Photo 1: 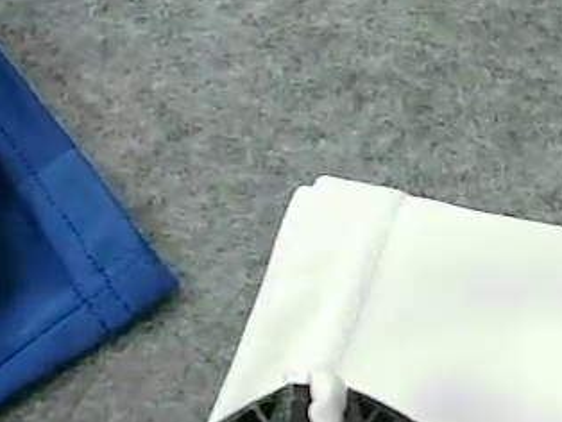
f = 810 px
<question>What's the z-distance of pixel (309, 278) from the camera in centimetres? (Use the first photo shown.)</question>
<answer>Roughly 18.1 cm.</answer>
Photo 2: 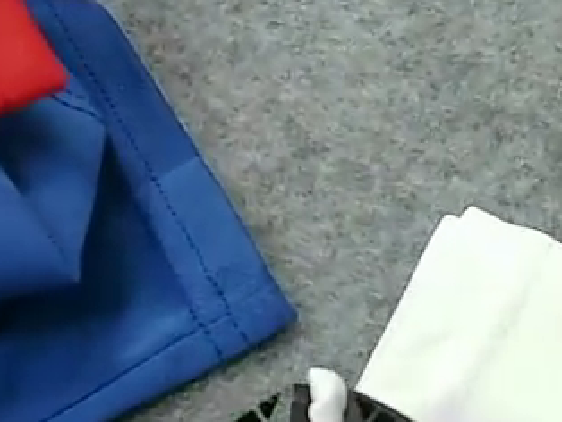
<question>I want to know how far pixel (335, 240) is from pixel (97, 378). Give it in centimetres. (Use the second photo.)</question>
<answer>Roughly 5.8 cm.</answer>
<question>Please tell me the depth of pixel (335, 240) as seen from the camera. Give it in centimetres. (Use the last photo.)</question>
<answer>Roughly 18.3 cm.</answer>
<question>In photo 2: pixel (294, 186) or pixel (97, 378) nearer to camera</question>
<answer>Pixel (97, 378).</answer>
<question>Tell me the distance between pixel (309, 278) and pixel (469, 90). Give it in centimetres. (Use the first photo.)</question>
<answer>Roughly 6.7 cm.</answer>
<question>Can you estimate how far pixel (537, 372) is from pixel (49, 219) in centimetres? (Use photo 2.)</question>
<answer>Roughly 10.1 cm.</answer>
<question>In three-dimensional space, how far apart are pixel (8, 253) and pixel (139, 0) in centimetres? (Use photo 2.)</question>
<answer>Roughly 9.7 cm.</answer>
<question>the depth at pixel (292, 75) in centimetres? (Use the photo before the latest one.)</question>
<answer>Roughly 21.5 cm.</answer>
